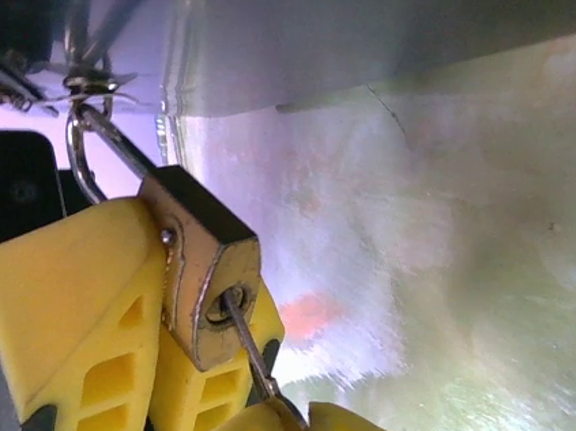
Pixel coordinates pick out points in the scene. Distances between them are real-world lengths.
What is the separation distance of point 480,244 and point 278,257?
0.14 m

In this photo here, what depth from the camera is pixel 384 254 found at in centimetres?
14.2

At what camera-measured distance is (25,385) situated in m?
0.09

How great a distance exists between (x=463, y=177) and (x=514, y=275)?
0.074 feet

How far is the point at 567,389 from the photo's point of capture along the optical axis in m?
0.09

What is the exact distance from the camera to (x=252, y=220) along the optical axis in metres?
0.27

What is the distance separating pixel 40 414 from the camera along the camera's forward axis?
8.8cm

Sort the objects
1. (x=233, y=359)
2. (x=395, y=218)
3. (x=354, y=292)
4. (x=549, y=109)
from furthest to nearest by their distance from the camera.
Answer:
(x=354, y=292)
(x=395, y=218)
(x=233, y=359)
(x=549, y=109)

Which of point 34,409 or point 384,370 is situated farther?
point 384,370

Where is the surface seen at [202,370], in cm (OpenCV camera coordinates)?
(-1.6, 2.9, 9.8)

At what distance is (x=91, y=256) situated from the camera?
92mm

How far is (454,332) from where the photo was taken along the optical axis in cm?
11.5

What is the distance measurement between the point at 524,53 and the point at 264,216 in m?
0.17

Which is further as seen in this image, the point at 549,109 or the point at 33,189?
the point at 33,189

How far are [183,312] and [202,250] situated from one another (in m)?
0.01

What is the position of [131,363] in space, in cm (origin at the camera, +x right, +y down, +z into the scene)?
(-2.9, 2.8, 9.7)

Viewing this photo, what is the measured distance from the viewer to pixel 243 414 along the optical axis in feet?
0.28

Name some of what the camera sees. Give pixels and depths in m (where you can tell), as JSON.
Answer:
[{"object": "key", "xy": [253, 355]}, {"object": "padlock", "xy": [202, 267], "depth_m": 0.086}]
